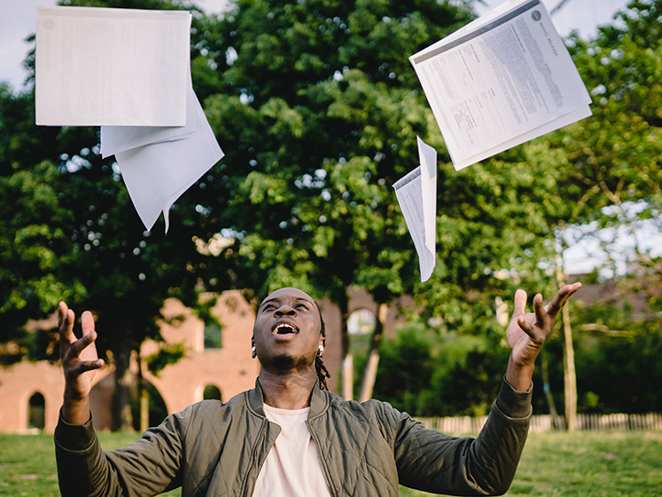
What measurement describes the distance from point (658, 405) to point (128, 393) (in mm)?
18828

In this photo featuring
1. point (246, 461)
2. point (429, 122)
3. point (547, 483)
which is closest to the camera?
point (246, 461)

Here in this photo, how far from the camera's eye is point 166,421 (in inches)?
114

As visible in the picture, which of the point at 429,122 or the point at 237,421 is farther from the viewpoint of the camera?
the point at 429,122

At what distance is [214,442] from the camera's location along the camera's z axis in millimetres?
2780

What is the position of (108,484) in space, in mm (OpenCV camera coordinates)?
(-793, 839, 2489)

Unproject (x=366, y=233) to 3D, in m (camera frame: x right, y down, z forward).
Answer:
(0.68, -0.28, 13.80)

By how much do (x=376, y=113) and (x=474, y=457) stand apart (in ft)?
35.9

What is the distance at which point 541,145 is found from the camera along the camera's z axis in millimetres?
15024

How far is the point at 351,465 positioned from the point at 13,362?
71.3ft

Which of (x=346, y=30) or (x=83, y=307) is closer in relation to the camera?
(x=346, y=30)

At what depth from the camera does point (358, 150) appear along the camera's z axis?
1355 cm

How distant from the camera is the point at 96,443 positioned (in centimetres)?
242

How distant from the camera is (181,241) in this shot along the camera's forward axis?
656 inches

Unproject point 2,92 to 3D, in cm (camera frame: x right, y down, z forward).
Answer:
(-858, -406, 1811)

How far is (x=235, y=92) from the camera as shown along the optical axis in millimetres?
15763

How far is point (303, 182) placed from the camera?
14.2 m

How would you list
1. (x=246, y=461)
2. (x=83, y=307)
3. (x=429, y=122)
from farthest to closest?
(x=83, y=307)
(x=429, y=122)
(x=246, y=461)

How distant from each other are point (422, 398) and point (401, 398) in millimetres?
971

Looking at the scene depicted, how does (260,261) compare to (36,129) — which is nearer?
(260,261)

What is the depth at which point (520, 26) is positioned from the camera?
3.30 meters

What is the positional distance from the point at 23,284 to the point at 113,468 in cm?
1487

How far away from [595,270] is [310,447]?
19.6 metres
